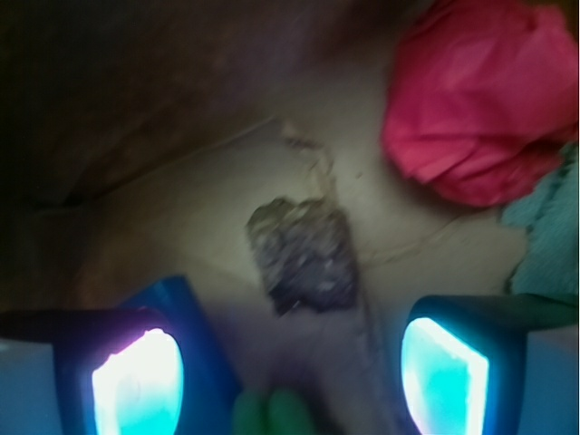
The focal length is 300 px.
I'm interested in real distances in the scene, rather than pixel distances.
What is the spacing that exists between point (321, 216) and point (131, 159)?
6.6 centimetres

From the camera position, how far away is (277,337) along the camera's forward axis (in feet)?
0.32

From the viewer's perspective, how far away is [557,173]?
8.1 cm

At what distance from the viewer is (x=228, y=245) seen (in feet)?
0.34

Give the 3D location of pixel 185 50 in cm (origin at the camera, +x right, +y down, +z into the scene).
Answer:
(-2.4, -4.6, 7.7)

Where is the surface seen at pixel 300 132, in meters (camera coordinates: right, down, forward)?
(0.008, -0.030, 0.101)

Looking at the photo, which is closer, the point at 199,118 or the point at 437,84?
the point at 437,84

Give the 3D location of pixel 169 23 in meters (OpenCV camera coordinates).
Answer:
(-0.026, -0.048, 0.069)

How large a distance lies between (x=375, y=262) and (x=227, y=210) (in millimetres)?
52

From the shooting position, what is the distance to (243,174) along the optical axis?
0.341 feet

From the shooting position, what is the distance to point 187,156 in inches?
4.22

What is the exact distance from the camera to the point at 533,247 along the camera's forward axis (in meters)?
0.09

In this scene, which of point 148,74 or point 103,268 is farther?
point 103,268

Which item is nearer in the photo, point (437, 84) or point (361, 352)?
point (437, 84)

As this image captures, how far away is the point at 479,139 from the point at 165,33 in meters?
0.08

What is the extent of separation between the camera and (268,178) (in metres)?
0.10

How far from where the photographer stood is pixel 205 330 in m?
0.10

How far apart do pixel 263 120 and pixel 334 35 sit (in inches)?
1.37

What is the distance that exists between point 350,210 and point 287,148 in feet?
0.10

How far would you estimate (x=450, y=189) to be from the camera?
77mm
